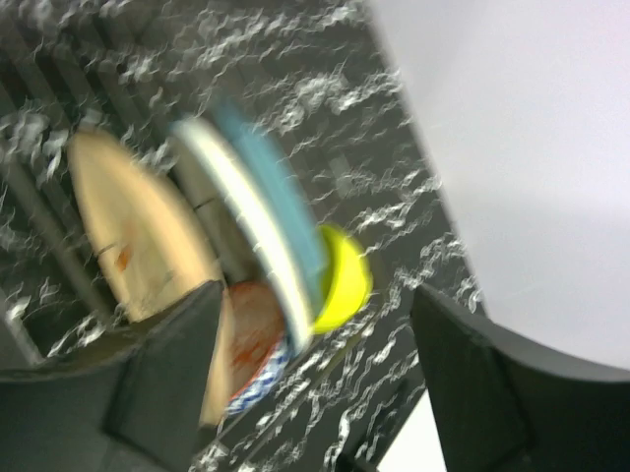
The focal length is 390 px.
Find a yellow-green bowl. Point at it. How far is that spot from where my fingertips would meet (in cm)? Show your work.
Where the fingertips would meet: pixel (314, 290), depth ≈ 14.9 cm
Yellow-green bowl: pixel (346, 284), depth ≈ 35.1 cm
Ahead = object depth - fingertip depth = 35.1 - 14.9 = 20.2 cm
Right of the fingertips ≈ 2.7 cm
Down from the fingertips ≈ 2.1 cm
Distance = √(ahead² + right² + down²) = √(20.2² + 2.7² + 2.1²) = 20.5 cm
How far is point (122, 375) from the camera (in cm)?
7.5
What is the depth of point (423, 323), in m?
0.130
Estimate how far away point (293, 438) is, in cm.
43.9
